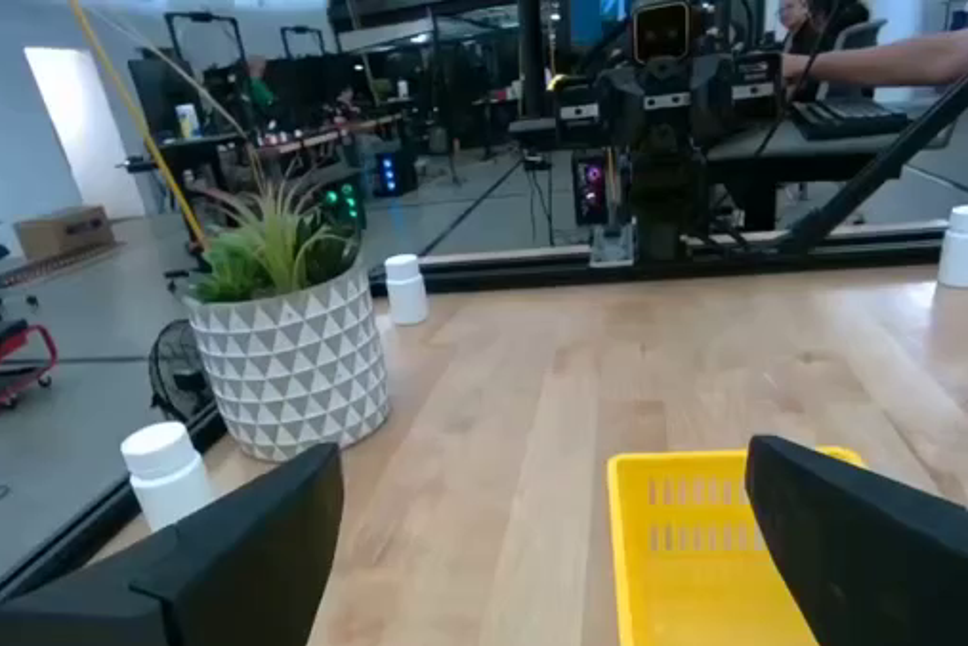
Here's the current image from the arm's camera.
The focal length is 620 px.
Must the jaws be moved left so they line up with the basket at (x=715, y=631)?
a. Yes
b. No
b
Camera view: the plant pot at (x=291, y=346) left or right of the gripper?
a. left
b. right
a
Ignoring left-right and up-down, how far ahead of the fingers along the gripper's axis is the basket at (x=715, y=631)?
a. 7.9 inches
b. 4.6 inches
b
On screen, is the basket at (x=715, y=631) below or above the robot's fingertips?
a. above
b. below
b
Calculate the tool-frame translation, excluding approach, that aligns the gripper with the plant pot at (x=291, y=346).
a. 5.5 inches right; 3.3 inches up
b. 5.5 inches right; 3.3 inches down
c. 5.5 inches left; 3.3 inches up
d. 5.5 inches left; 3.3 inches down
d
